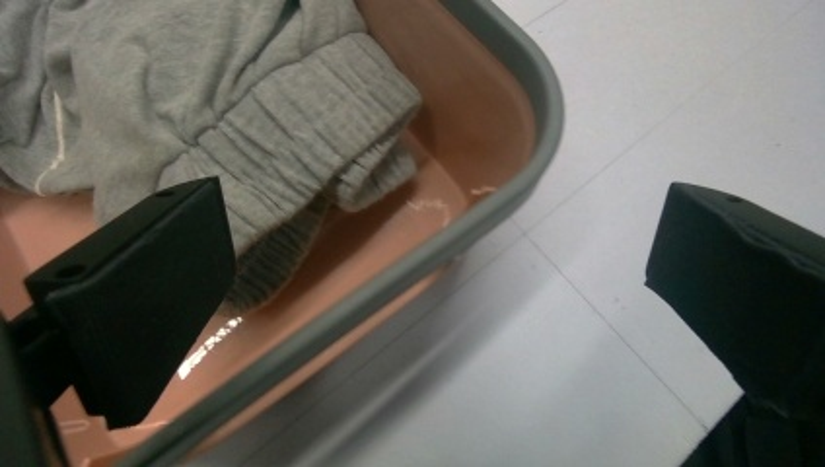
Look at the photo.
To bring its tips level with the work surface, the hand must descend 3.3 inches.
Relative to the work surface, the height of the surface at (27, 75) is 1.1 inches.
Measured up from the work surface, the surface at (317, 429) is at 0.0 inches.
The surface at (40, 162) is 0.6 inches above the work surface.
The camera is 7.1 inches above the work surface.
